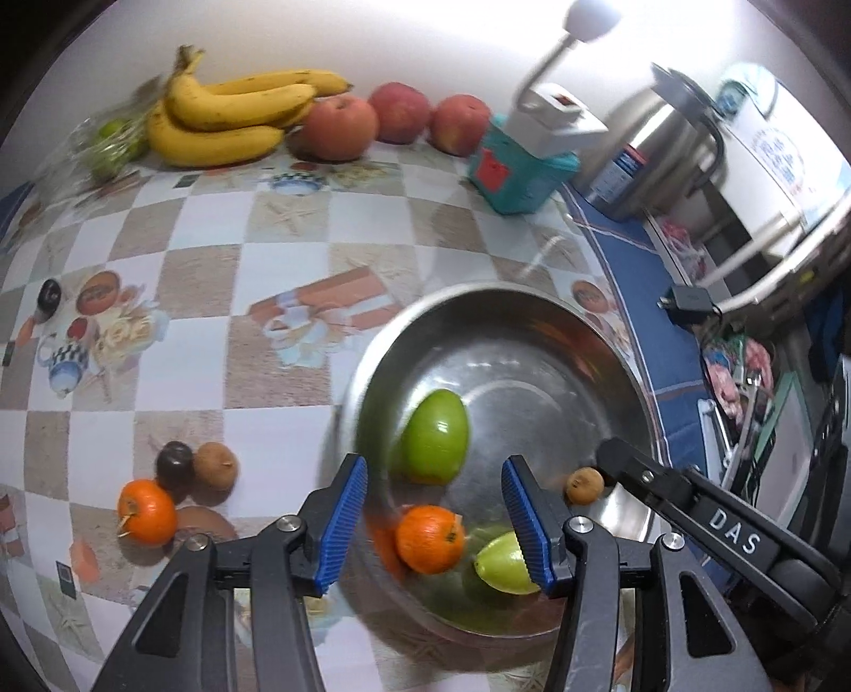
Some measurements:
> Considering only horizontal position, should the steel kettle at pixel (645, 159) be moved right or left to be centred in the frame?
Left.
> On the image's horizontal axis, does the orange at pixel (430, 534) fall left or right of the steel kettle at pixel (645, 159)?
Left.
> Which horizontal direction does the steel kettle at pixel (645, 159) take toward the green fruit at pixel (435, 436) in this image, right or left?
Left.
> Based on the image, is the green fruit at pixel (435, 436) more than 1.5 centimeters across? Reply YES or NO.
YES.
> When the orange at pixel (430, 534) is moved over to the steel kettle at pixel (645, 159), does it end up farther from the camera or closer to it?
Farther.
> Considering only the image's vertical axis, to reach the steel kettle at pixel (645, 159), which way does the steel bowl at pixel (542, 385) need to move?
Up.
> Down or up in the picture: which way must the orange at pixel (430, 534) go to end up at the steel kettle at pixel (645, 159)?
Up.
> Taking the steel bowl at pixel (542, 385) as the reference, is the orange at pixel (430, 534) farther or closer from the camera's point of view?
Closer.
